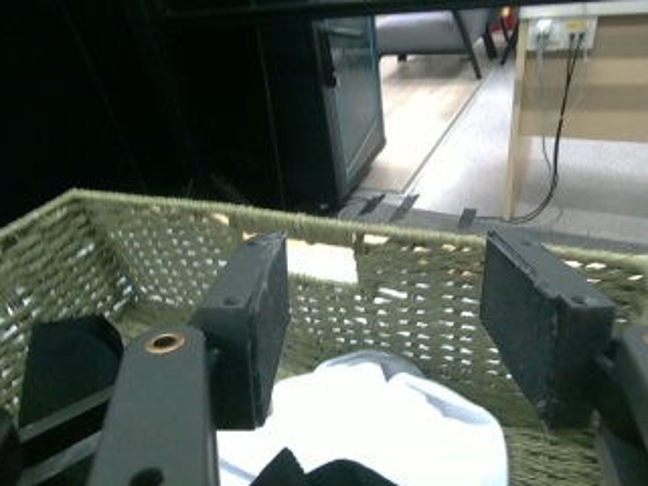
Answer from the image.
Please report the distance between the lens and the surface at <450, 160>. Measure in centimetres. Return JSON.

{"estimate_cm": 197.9}

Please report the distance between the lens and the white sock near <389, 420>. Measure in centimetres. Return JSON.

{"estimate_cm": 24.6}

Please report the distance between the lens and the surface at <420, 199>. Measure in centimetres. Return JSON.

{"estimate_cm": 175.8}

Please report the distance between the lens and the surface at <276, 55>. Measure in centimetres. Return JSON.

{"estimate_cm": 130.7}

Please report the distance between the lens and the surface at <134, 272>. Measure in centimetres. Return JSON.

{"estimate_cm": 37.9}

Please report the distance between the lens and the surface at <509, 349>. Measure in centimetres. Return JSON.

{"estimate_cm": 9.0}

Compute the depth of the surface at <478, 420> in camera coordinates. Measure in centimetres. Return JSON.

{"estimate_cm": 24.1}

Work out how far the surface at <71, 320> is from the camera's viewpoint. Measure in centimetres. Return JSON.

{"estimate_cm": 30.3}

